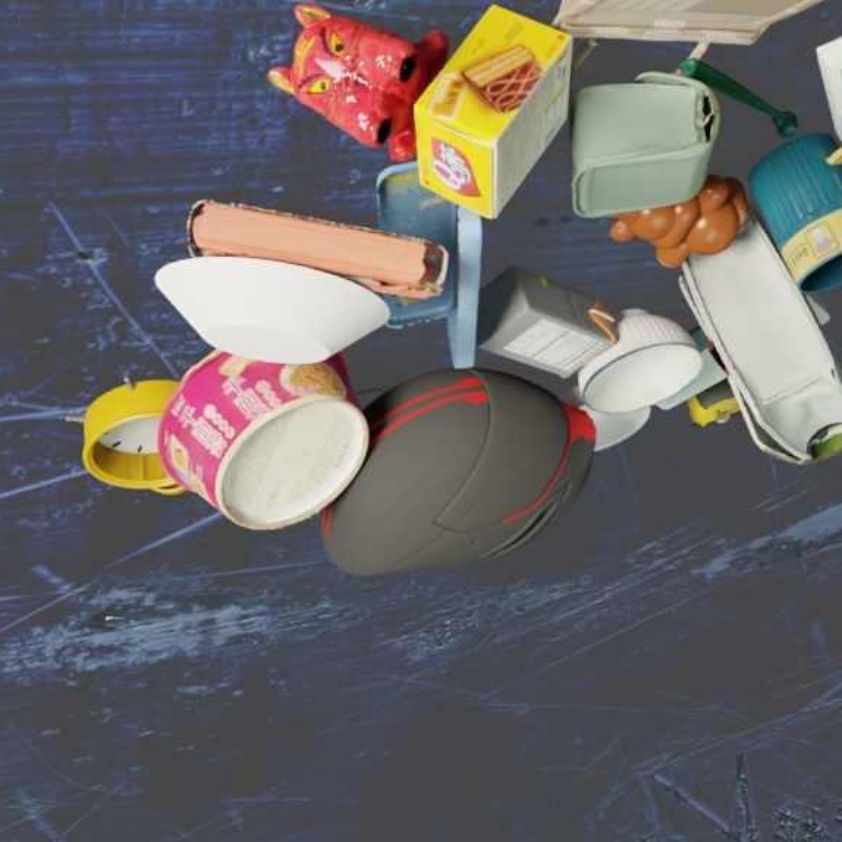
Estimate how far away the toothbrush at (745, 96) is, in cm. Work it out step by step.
Edges: (680, 63), (798, 132)
Physical size across the view ~ 10.1 cm
Apparent size = sqrt((798 - 680)**2 + (132 - 63)**2) = 137 px
Focal length ~ 1350 px
Depth = focal length * physical size / apparent size = 1350 * 10.1 / 137 = 99.5 cm
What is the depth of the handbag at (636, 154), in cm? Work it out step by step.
Edges: (571, 122), (720, 123)
Physical size across the view ~ 10.8 cm
Apparent size = sqrt((720 - 571)**2 + (123 - 122)**2) = 149 px
Depth = focal length * physical size / apparent size = 1350 * 10.8 / 149 = 97.9 cm
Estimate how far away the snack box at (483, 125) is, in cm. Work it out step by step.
Edges: (553, 26), (433, 192)
Physical size across the view ~ 13.4 cm
Apparent size = sqrt((553 - 433)**2 + (192 - 26)**2) = 205 px
Depth = focal length * physical size / apparent size = 1350 * 13.4 / 205 = 88.2 cm
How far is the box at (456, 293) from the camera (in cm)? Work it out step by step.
Edges: (390, 166), (471, 367)
Physical size across the view ~ 16.9 cm
Apparent size = sqrt((471 - 390)**2 + (367 - 166)**2) = 217 px
Depth = focal length * physical size / apparent size = 1350 * 16.9 / 217 = 105.1 cm
